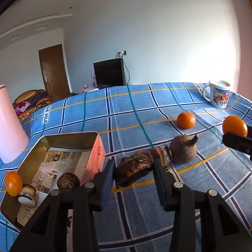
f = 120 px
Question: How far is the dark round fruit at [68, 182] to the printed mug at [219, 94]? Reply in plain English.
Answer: That's roughly 49.6 cm.

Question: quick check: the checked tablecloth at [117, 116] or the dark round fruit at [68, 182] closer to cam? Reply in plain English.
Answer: Going with the dark round fruit.

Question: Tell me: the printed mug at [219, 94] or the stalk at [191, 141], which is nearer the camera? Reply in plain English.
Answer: The stalk is closer.

